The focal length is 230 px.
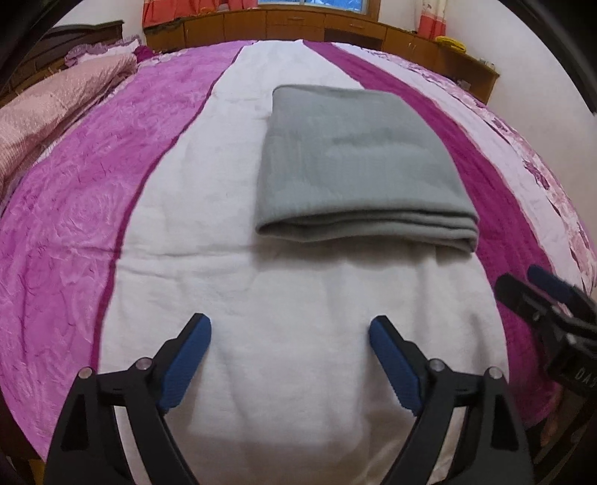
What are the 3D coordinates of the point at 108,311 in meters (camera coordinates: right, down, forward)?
(-0.115, 0.036, 0.110)

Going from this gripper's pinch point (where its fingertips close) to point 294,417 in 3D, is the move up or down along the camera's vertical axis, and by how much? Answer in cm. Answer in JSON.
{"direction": "down", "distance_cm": 4.3}

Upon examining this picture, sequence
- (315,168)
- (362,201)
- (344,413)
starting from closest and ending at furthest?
(344,413)
(362,201)
(315,168)

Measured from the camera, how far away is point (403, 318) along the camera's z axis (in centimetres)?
12.0

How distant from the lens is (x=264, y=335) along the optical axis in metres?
0.114

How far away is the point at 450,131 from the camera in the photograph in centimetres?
27.2

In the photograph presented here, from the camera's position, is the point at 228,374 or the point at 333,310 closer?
the point at 228,374

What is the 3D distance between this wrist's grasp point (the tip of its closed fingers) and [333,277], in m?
0.034

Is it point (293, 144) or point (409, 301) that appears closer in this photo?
point (409, 301)

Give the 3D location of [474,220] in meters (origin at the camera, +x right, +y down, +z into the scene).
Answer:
(0.144, -0.027, 0.134)

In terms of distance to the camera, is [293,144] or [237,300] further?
[293,144]

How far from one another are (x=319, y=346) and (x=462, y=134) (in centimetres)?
42.5

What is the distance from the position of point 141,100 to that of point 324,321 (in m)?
0.531

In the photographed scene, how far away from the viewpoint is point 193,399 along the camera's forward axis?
92mm

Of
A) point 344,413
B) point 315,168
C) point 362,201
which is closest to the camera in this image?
point 344,413

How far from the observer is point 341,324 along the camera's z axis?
4.67 inches

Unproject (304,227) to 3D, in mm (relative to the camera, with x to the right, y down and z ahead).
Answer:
(9, -16, 127)

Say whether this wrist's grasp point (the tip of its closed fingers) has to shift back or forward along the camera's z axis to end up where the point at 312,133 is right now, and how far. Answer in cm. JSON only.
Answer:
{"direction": "forward", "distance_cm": 3.0}

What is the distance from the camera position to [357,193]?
121 millimetres

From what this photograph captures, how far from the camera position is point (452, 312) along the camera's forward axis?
0.391ft

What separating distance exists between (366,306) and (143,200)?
182 mm

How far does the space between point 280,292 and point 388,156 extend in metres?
0.127

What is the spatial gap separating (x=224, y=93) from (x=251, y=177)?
25.1 centimetres

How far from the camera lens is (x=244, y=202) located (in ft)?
0.518

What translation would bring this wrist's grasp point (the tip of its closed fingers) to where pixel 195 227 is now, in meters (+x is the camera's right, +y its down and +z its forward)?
(-0.063, -0.054, 0.015)

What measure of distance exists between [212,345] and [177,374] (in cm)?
3.7

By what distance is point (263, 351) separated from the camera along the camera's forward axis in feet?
0.359
